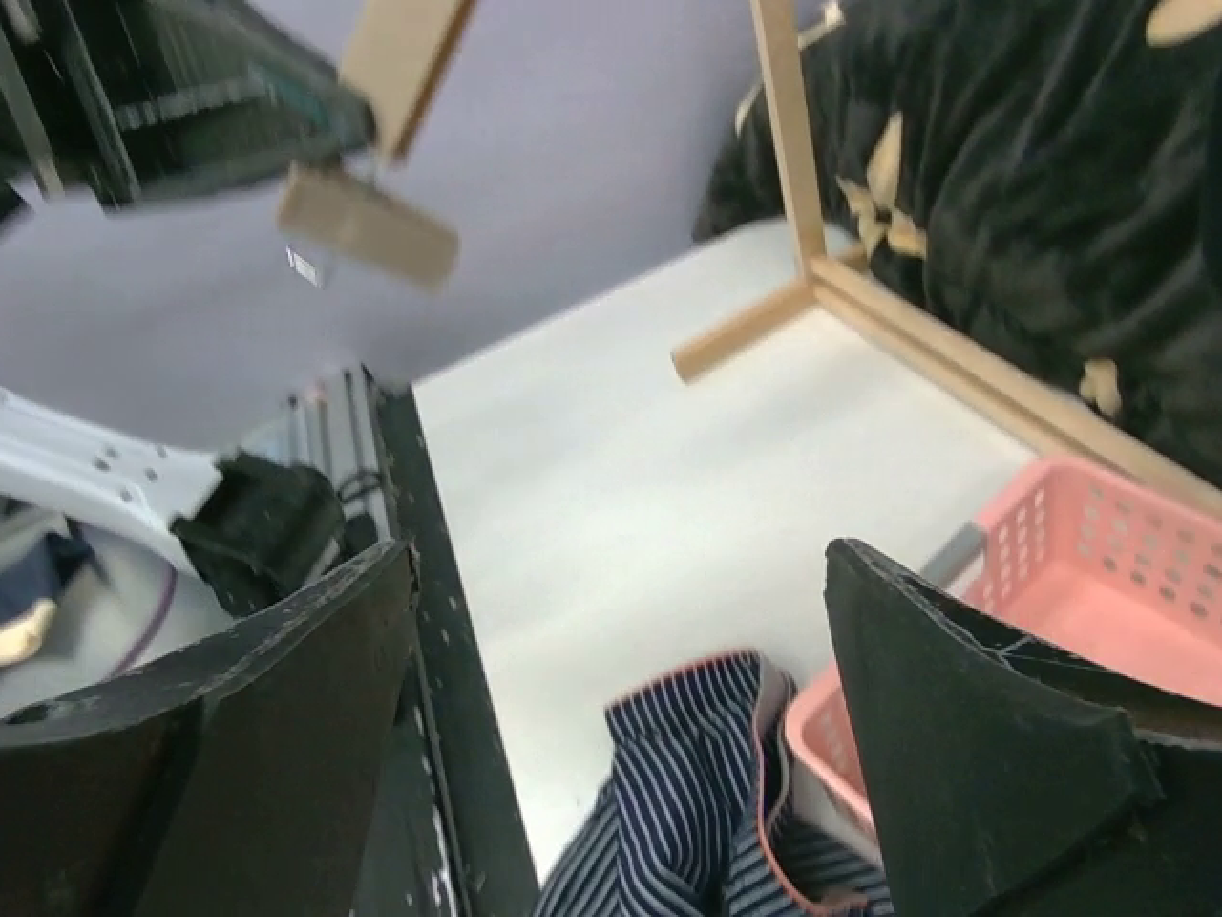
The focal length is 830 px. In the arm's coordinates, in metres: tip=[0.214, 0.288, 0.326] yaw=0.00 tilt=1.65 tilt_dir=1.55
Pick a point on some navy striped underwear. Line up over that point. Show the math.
Navy striped underwear: pixel (688, 849)
Going straight down, the gripper lands: below the picture
Error right in the picture ≈ -0.041 m
Error up in the picture ≈ 0.036 m
Picture right, in the arm's axes = (cos(yaw), sin(yaw)) = (cos(0.00), sin(0.00)) = (1.000, 0.000)
Picture up, in the arm's axes = (-sin(yaw), cos(yaw)) = (0.000, 1.000)
Move = error right · picture right + error up · picture up = -0.041 · (1.000, 0.000) + 0.036 · (0.000, 1.000) = (-0.041, 0.036) m
Goal = tip + move = (0.214, 0.288) + (-0.041, 0.036) = (0.173, 0.324) m
Distance to move = √((-0.041)² + 0.036²) = 0.055 m
Lined up already (within 0.02 m)? 0.055 ≥ 0.02, so no
